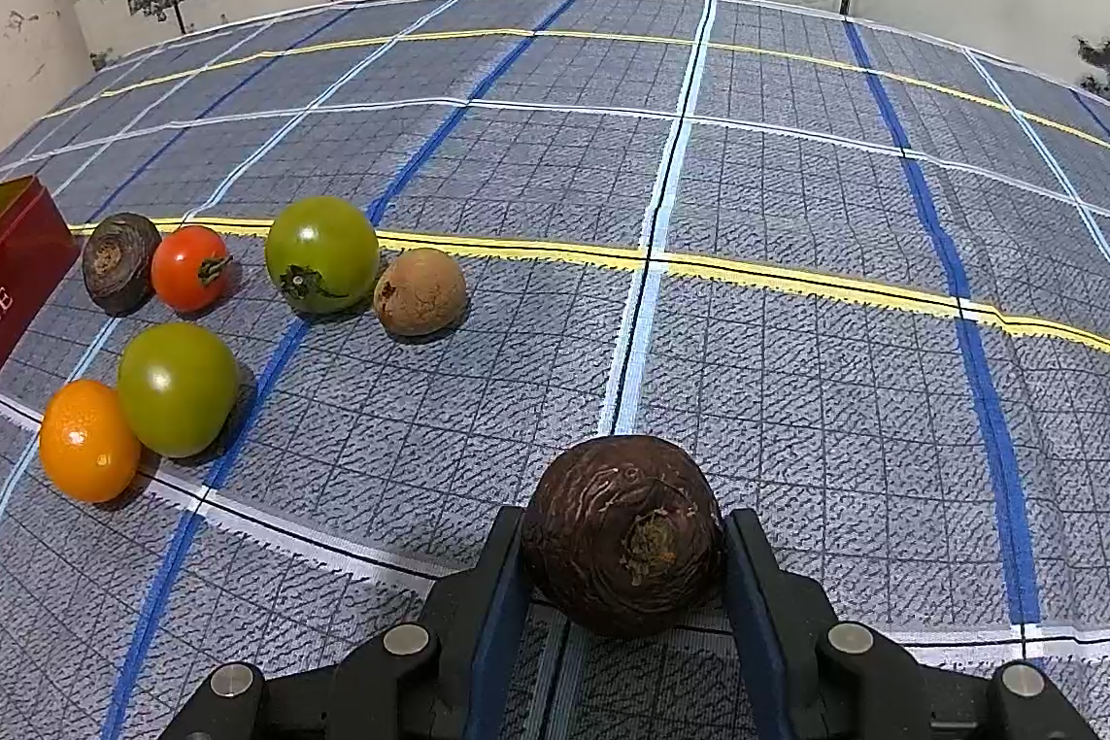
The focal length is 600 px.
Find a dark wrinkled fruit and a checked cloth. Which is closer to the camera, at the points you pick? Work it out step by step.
Dark wrinkled fruit: at (622, 535), depth ≈ 10.2 cm
Checked cloth: at (824, 336), depth ≈ 16.6 cm
Compare the depths: 10.2 < 16.6
Closer: dark wrinkled fruit
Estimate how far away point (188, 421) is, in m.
0.12
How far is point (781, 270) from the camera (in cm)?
18.4
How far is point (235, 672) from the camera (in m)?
0.06
